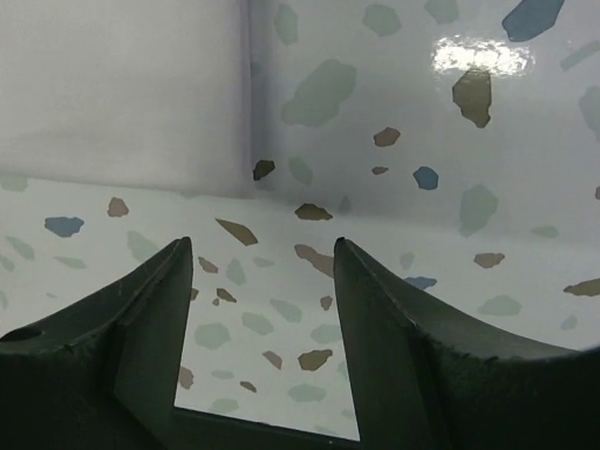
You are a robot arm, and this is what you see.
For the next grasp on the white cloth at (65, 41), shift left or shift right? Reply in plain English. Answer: Aligning the TCP with the white cloth requires a shift to the left.
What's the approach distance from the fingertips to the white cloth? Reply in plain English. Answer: The gripper's remaining advance to be level with the white cloth is 2.1 in.
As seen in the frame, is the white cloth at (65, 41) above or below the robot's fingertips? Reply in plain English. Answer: In the frame, the white cloth at (65, 41) is above the robot's fingertips.
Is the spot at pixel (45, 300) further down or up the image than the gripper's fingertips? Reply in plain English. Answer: In the image, the spot at pixel (45, 300) appears further down.
